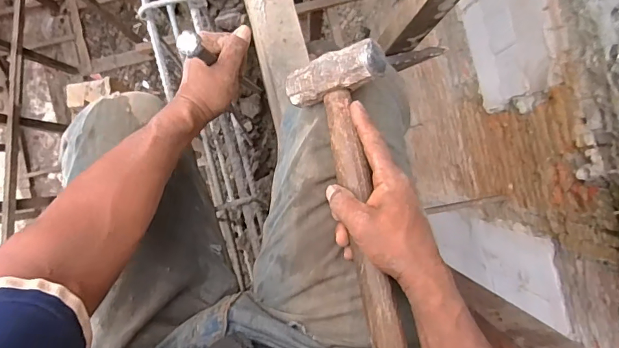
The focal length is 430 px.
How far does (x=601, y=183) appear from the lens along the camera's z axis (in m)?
1.377

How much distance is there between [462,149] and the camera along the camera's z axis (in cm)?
244.9

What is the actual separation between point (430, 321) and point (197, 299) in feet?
0.824

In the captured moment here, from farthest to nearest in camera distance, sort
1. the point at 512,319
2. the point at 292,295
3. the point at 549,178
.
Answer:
the point at 549,178, the point at 512,319, the point at 292,295

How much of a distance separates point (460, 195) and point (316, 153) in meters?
2.441

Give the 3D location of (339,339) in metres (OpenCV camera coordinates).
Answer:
(0.028, 0.158, 0.416)

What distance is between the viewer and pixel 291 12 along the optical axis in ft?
1.754

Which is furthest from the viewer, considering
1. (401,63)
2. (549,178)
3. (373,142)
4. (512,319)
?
(549,178)

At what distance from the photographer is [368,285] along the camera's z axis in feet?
1.295

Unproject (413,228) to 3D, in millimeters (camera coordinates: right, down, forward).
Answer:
(87, 46, 365)

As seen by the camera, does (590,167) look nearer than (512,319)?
No

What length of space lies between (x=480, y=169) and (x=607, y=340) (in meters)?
0.991

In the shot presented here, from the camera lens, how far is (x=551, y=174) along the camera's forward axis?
162.9cm

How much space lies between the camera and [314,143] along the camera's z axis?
1.458 feet

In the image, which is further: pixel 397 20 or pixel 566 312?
pixel 566 312

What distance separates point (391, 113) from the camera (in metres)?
0.470

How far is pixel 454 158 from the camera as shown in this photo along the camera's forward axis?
2597 millimetres

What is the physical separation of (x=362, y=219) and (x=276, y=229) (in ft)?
0.414

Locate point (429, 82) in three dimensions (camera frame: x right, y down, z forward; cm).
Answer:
(76.4, -58.3, 275.9)

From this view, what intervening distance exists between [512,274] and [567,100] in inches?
41.10

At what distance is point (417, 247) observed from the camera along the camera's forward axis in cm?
36.3

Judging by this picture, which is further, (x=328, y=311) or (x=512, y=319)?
(x=512, y=319)

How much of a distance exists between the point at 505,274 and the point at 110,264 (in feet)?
7.416
